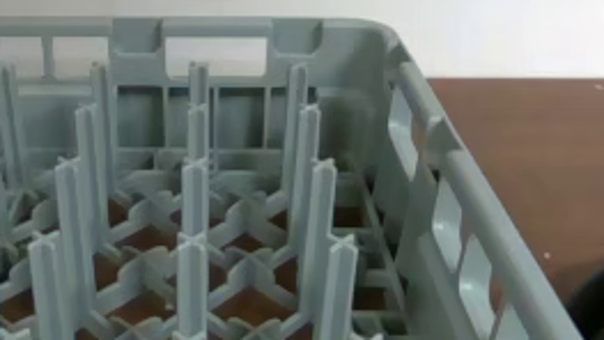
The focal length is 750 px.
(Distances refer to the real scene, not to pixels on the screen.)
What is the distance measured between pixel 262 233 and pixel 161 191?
2.70 inches

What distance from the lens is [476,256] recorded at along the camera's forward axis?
0.287m

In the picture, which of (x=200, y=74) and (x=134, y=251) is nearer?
(x=134, y=251)

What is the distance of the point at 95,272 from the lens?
37.3 centimetres

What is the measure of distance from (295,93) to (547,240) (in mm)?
168

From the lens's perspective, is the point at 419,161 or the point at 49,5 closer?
the point at 419,161

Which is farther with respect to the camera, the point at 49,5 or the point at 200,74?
the point at 49,5

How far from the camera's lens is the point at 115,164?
44.6 centimetres

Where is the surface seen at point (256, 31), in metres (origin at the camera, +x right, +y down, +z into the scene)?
(-0.029, -0.083, 0.447)

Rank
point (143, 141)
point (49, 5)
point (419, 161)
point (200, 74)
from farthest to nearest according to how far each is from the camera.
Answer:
point (49, 5) → point (143, 141) → point (200, 74) → point (419, 161)

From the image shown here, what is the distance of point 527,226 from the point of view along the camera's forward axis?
462 millimetres

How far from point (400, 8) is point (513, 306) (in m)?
0.407

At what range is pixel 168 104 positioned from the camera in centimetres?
46.3

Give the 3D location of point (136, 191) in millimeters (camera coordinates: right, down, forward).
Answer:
(-99, 13, 435)

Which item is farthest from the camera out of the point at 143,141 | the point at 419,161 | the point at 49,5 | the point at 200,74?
the point at 49,5

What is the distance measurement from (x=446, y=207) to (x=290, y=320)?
87 millimetres

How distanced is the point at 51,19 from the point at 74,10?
156 millimetres

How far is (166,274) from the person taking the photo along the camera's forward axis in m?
0.365

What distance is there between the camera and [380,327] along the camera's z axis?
0.350m

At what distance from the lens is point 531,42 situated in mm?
644

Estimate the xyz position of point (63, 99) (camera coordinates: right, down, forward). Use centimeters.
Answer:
(-14.9, -4.4, 45.0)

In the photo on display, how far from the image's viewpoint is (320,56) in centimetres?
45.8

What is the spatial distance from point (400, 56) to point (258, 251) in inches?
5.09
